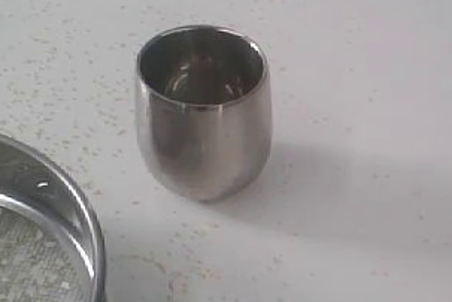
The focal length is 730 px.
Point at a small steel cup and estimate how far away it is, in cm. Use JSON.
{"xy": [194, 157], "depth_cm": 37.7}
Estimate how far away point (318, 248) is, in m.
0.40
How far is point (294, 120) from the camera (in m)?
0.46
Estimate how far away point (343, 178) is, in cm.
43.2
